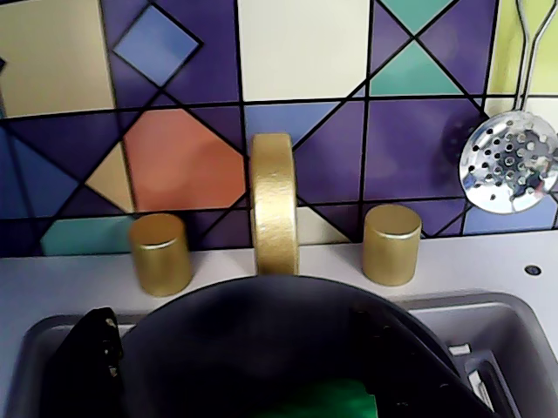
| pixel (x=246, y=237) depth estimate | 55 cm |
